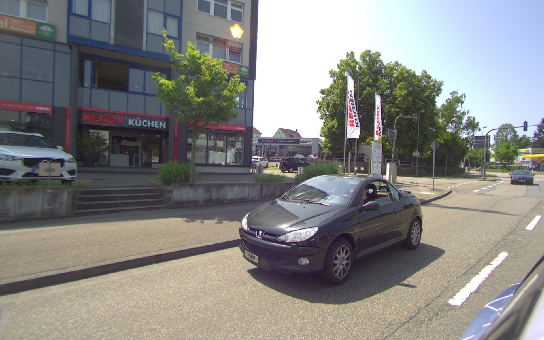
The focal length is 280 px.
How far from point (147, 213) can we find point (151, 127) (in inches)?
508

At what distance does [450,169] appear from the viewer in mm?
47617

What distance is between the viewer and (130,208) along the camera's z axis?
8.04m

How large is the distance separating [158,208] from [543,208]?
44.9 feet

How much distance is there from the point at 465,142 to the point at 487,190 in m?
37.5

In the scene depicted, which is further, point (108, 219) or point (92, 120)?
point (92, 120)

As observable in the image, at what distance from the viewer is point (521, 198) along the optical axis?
13736mm

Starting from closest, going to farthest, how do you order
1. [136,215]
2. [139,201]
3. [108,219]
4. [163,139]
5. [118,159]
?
[108,219], [136,215], [139,201], [118,159], [163,139]

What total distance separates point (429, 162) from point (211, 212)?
49.4m

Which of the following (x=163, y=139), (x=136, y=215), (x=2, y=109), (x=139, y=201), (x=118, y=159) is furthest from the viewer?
(x=163, y=139)

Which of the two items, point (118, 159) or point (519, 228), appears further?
point (118, 159)

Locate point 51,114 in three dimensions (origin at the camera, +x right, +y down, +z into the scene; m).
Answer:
(-12.91, -2.97, 16.74)

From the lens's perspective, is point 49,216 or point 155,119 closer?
point 49,216

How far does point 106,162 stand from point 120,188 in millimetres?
13506

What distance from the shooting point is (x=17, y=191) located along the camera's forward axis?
6.56 meters

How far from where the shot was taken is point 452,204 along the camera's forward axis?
11526 millimetres

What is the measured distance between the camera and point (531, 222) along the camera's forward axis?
792 cm

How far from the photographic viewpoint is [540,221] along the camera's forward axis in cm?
795

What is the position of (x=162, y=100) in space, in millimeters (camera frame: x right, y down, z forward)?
(-3736, -2237, 9888)

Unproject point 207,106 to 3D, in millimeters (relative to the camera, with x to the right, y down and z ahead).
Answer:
(-1979, -1884, 9194)

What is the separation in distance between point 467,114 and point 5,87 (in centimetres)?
6432

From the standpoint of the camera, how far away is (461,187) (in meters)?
20.8

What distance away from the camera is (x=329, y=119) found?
165ft
